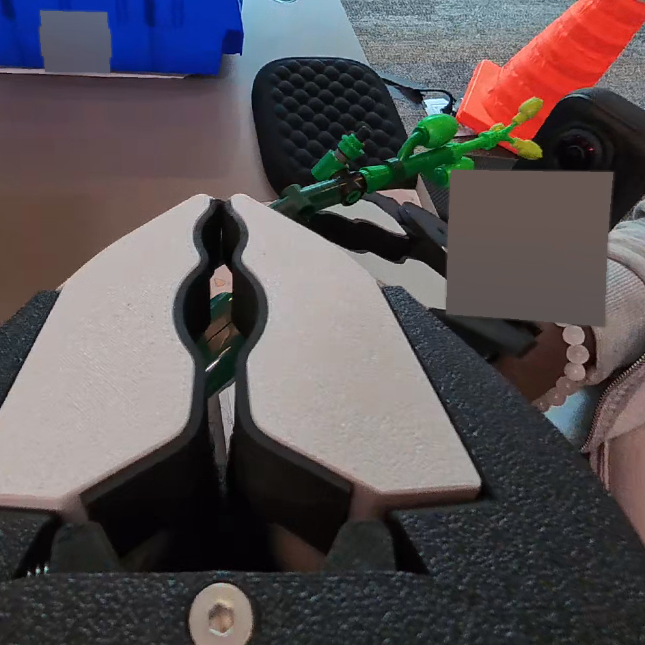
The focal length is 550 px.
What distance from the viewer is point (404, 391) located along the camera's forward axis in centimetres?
8.2

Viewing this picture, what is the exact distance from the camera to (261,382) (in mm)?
80

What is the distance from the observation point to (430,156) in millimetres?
159

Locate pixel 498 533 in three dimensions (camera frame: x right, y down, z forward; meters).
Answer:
(0.018, 0.022, 0.069)

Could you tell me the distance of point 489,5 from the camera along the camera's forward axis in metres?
1.949

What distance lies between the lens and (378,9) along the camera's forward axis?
71.40 inches

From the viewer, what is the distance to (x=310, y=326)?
3.54 inches

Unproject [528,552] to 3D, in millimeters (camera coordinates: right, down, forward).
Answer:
(20, 23, 68)

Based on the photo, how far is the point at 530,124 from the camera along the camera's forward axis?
1428mm

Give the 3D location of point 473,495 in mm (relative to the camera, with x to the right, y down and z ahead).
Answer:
(16, 19, 72)

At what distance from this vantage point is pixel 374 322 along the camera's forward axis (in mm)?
92

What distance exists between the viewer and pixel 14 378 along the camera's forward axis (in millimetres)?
75
